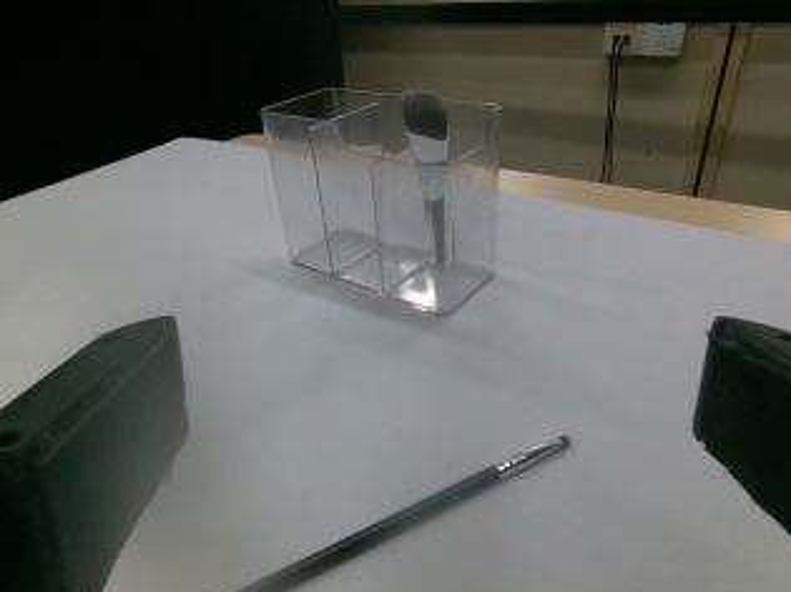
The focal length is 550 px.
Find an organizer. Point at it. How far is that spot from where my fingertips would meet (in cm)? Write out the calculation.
Where the fingertips would meet: at (433, 331), depth: about 11.2 cm
Organizer: at (387, 204), depth: about 28.0 cm
Ahead = object depth - fingertip depth = 28.0 - 11.2 = 16.8 cm
Right of the fingertips: about -1.0 cm
Down from the fingertips: about -5.5 cm
Straight-line distance = sqrt(ahead^2 + right^2 + down^2) = sqrt(16.8^2 + (-1.0)^2 + (-5.5)^2) = 17.7 cm
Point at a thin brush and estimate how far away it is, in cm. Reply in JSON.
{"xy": [413, 515], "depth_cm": 19.5}
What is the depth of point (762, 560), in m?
0.170
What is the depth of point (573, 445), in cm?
21.6
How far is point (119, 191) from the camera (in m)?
0.510
